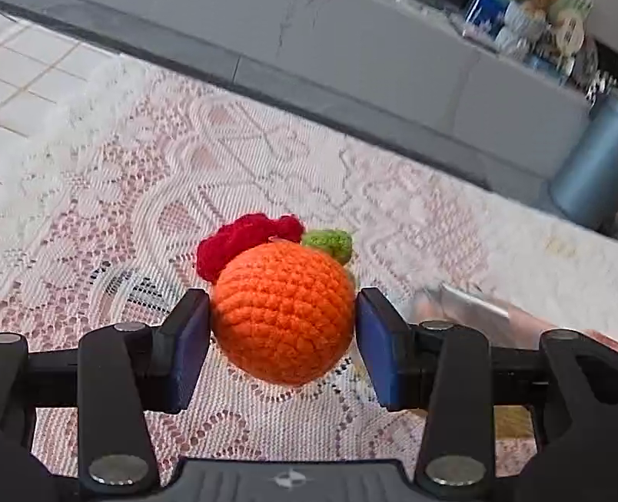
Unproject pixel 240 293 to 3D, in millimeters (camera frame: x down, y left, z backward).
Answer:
(10, 16, -134)

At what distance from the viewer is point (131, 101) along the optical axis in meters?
0.389

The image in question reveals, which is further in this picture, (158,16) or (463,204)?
(158,16)

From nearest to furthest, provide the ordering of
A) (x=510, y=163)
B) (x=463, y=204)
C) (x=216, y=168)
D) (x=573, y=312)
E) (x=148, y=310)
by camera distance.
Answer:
(x=148, y=310) < (x=216, y=168) < (x=573, y=312) < (x=463, y=204) < (x=510, y=163)

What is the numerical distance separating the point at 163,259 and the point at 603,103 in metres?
1.710

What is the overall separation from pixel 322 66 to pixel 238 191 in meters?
1.337

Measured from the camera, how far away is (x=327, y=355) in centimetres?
13.6

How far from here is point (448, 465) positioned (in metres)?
0.068

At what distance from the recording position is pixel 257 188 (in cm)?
36.8

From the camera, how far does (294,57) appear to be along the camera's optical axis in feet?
5.184

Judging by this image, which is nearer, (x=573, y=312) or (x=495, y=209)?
(x=573, y=312)

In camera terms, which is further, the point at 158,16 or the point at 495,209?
the point at 158,16

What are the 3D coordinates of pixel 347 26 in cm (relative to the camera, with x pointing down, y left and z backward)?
(-62.7, -11.3, -151.9)

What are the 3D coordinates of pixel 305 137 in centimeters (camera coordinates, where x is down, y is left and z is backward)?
(-9.2, 0.3, -45.7)

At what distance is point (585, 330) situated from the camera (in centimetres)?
41.1

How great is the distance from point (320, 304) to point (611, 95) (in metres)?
1.836

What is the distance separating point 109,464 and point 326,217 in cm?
31.3

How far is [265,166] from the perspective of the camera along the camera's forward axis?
0.397 metres

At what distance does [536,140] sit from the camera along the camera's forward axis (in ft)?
5.728

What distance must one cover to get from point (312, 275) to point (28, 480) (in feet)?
0.284

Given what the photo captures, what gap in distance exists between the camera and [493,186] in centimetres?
160.7

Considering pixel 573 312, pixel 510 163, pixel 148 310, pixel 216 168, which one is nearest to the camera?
pixel 148 310

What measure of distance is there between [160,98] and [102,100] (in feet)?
0.158
